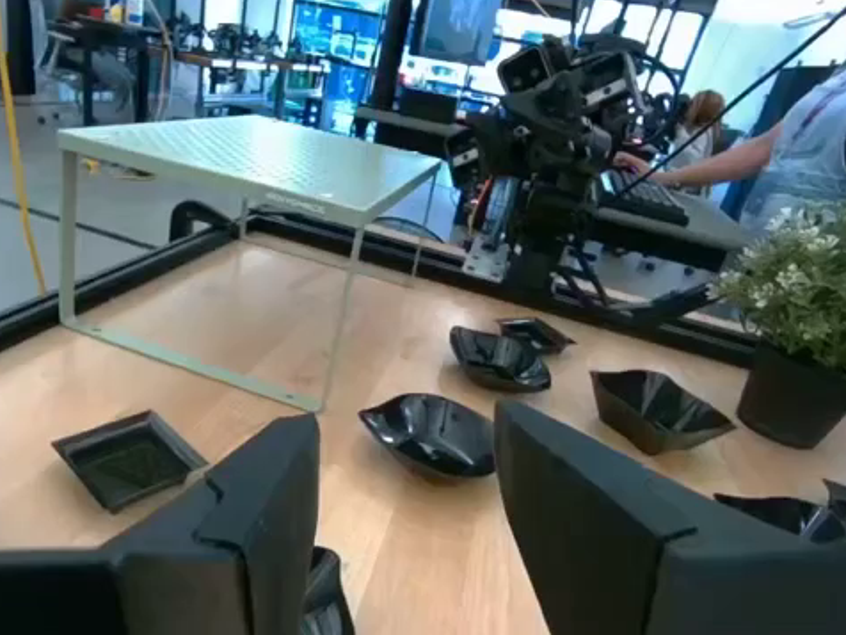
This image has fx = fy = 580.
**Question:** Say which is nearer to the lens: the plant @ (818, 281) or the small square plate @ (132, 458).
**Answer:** The small square plate

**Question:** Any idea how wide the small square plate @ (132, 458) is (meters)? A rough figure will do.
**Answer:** 0.06 m

